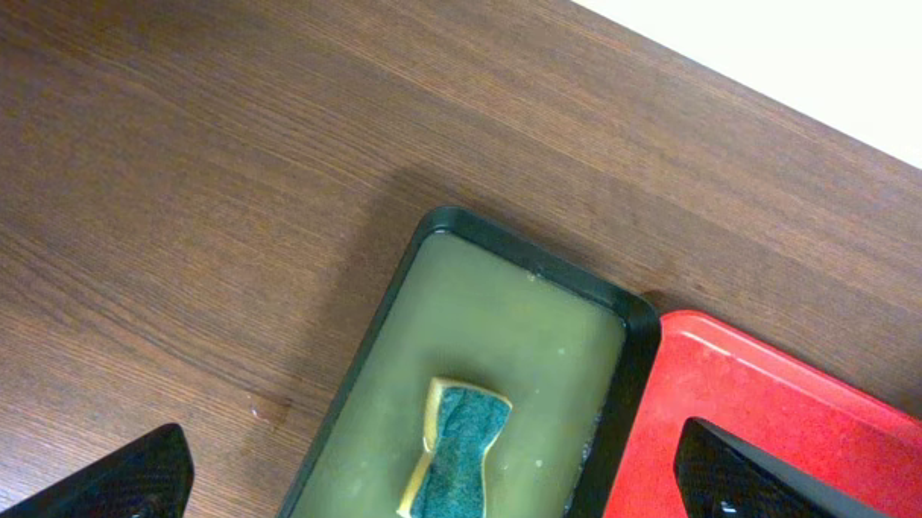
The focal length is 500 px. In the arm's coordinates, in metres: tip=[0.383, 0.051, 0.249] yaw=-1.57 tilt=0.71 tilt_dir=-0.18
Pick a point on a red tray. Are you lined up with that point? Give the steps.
Red tray: pixel (725, 379)
Where the gripper would land if it went straight down: (377, 408)
Gap right in the picture ≈ 0.273 m
Gap up in the picture ≈ 0.025 m
Picture right, in the arm's axes = (cos(yaw), sin(yaw)) = (cos(-1.57), sin(-1.57)) = (0.001, -1.000)
Picture up, in the arm's axes = (-sin(yaw), cos(yaw)) = (1.000, 0.001)
Move = gap right * picture right + gap up * picture up = 0.273 * (0.001, -1.000) + 0.025 * (1.000, 0.001) = (0.025, -0.273) m
Goal = tip + move = (0.383, 0.051) + (0.025, -0.273) = (0.408, -0.222) m
Length of the move = sqrt(0.025^2 + (-0.273)^2) = 0.274 m
Lined up (within 0.02 m)? 0.274 >= 0.02, so no
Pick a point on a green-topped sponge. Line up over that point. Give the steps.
Green-topped sponge: pixel (468, 412)
Where the gripper would land if it went straight down: (377, 408)
Gap right in the picture ≈ 0.059 m
Gap up in the picture ≈ -0.001 m
Picture right, in the arm's axes = (cos(yaw), sin(yaw)) = (cos(-1.57), sin(-1.57)) = (0.001, -1.000)
Picture up, in the arm's axes = (-sin(yaw), cos(yaw)) = (1.000, 0.001)
Move = gap right * picture right + gap up * picture up = 0.059 * (0.001, -1.000) + (-0.001) * (1.000, 0.001) = (-0.001, -0.059) m
Goal = tip + move = (0.383, 0.051) + (-0.001, -0.059) = (0.382, -0.008) m
Length of the move = sqrt((-0.001)^2 + (-0.059)^2) = 0.059 m
Lined up before moving (within 0.02 m)? 0.059 >= 0.02, so no
